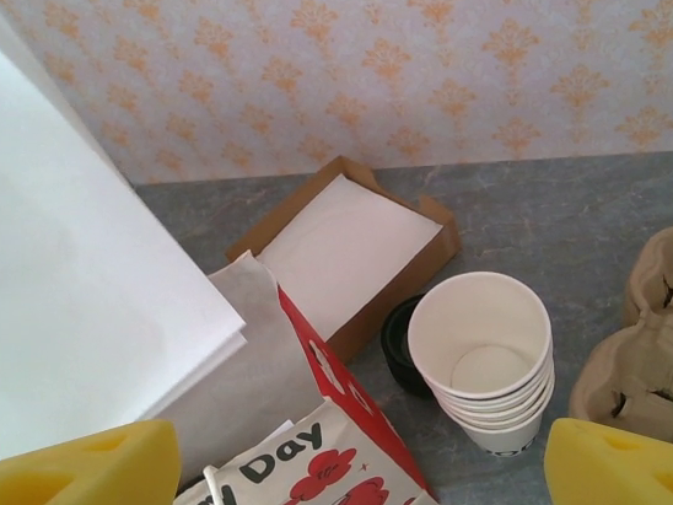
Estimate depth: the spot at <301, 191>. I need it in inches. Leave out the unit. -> 25.4
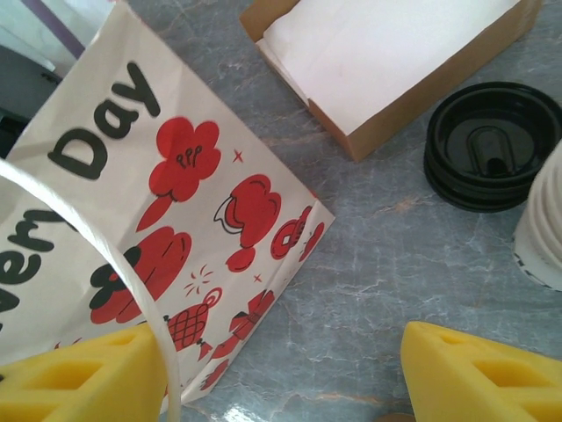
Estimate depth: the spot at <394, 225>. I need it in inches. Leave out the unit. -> 12.3
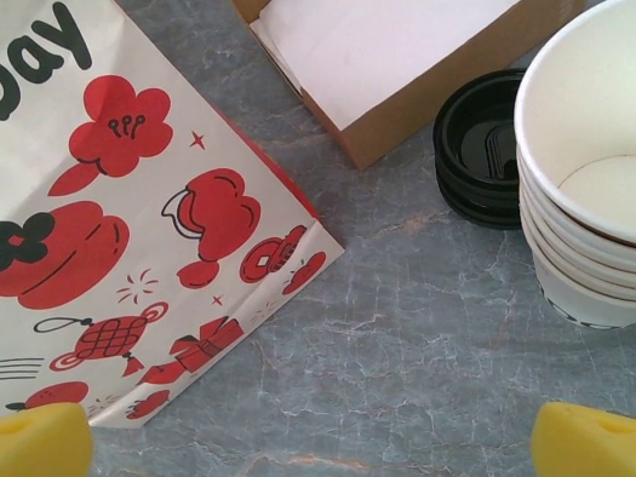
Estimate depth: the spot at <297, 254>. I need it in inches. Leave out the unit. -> 12.4
